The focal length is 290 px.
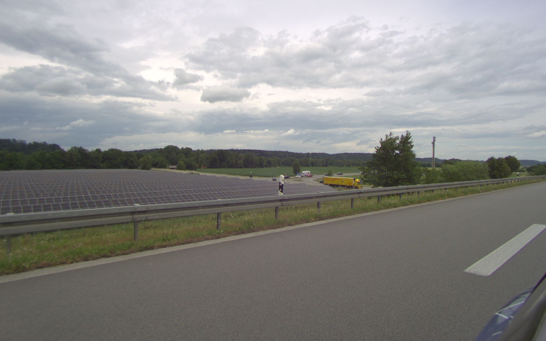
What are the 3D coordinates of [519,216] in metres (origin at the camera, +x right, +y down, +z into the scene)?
(7.76, 1.39, 9.43)

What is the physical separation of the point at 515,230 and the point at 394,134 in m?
22.9

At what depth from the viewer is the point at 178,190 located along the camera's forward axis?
6764 centimetres

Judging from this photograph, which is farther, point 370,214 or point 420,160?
point 420,160

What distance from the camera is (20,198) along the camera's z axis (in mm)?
55578

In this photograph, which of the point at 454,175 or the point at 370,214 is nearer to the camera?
the point at 370,214

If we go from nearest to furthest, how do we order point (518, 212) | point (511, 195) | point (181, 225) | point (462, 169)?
point (518, 212)
point (511, 195)
point (462, 169)
point (181, 225)

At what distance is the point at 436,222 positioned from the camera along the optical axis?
8316mm

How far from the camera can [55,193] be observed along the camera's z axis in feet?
197

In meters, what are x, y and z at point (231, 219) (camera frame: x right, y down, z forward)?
(-7.24, 8.26, 51.85)

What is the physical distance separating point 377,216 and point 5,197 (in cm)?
7018

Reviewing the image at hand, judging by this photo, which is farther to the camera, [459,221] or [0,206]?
[0,206]

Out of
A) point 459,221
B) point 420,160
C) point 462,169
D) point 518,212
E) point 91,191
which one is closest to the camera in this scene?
point 459,221

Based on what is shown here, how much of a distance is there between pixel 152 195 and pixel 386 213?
60.6 meters

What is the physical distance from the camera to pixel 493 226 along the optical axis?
774 centimetres

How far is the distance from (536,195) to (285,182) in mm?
17360

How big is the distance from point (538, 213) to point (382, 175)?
56.1 feet

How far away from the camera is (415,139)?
27538 mm

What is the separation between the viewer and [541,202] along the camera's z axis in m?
13.5

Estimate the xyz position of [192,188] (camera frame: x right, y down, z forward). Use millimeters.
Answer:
(-21712, 4632, 79233)

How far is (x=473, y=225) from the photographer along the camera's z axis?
25.9ft

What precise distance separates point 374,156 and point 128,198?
4356cm

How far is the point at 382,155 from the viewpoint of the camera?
2716cm
